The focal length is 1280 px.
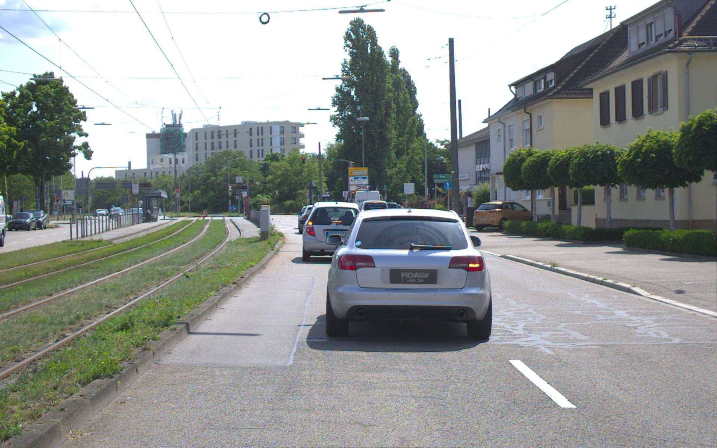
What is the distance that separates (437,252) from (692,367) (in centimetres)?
283

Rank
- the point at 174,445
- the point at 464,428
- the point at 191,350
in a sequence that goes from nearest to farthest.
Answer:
1. the point at 174,445
2. the point at 464,428
3. the point at 191,350

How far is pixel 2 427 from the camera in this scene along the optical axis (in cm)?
837

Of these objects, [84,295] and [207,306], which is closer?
[207,306]

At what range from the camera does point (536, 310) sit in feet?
60.5

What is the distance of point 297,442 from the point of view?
8.09 metres

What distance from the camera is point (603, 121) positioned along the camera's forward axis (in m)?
65.4

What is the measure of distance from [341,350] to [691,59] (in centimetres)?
3447

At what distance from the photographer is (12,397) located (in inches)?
383

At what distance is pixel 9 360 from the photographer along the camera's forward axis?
12541 mm

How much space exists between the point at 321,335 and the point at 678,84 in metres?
34.0

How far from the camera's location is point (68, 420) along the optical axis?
8226mm

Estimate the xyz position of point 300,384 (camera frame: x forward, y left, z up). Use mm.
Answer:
(10684, 460, -1372)

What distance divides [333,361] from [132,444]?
4300mm

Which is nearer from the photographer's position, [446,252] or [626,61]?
[446,252]

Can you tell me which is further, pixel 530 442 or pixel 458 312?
pixel 458 312

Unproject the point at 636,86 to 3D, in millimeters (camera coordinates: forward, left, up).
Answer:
(51418, -11261, 5325)

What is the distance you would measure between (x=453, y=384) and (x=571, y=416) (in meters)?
1.62

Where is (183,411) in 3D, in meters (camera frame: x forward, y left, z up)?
(9.39, 1.27, -1.40)

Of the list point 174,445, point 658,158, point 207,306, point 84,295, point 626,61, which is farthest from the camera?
point 626,61

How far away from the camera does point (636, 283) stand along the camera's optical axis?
23366 mm

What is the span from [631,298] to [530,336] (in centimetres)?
634

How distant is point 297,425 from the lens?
877cm
